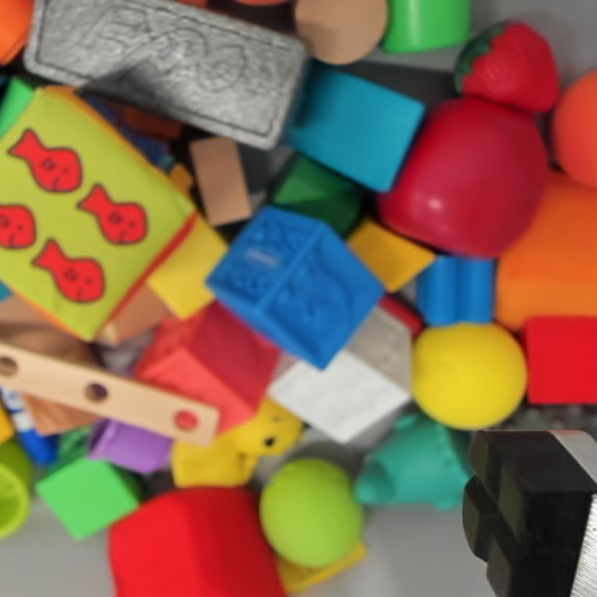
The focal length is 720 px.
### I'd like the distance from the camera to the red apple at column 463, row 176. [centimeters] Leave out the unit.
34.0

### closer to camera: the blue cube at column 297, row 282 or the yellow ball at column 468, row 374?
blue cube

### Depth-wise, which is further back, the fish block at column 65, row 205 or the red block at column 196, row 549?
red block

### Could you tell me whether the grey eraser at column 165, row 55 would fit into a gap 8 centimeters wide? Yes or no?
yes

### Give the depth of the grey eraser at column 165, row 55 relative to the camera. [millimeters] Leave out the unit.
328

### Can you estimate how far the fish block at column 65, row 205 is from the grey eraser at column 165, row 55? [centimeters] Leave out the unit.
8.8

